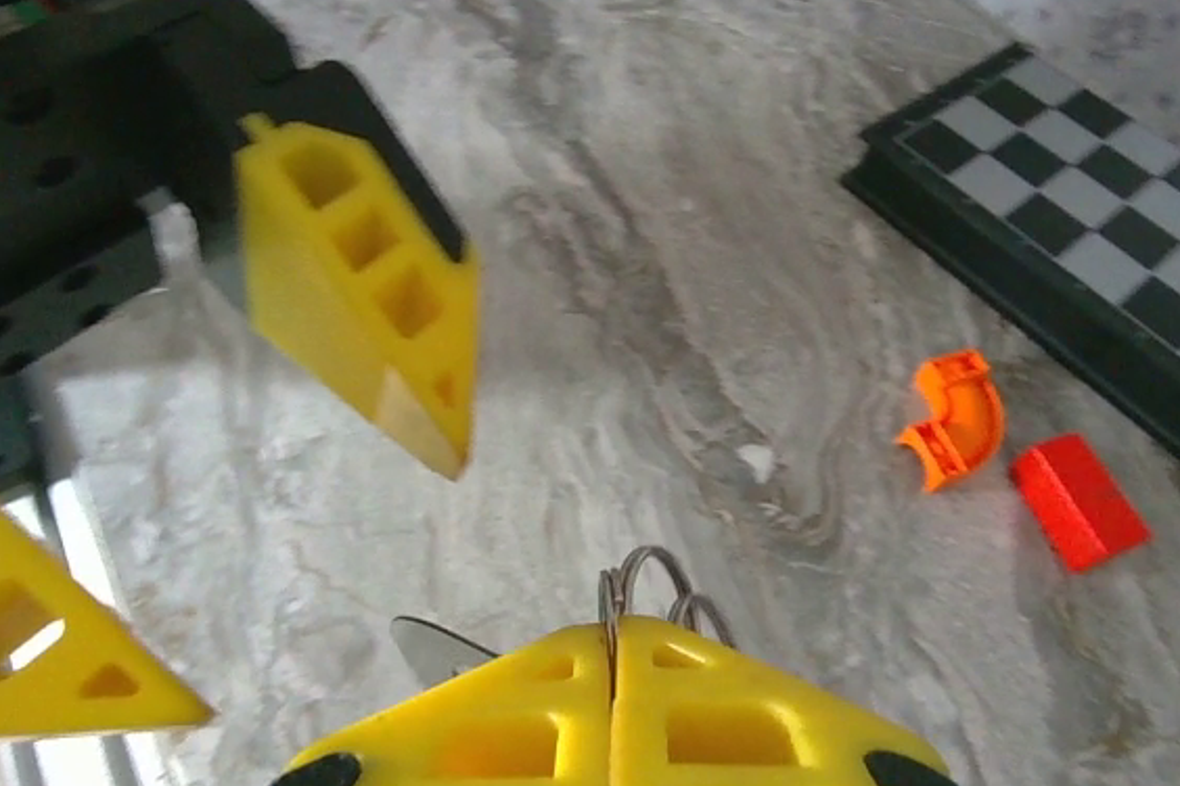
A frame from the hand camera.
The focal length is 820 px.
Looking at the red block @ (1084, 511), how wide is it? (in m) About 0.039 metres.
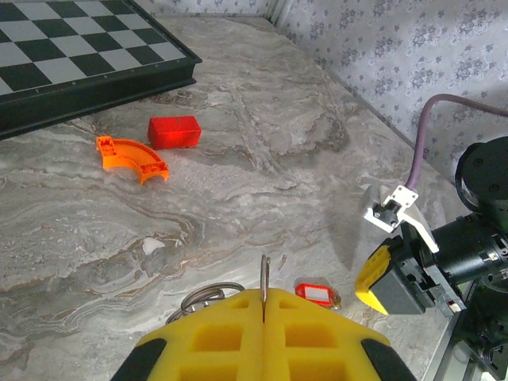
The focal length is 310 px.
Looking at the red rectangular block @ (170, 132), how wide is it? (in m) About 0.039 metres.
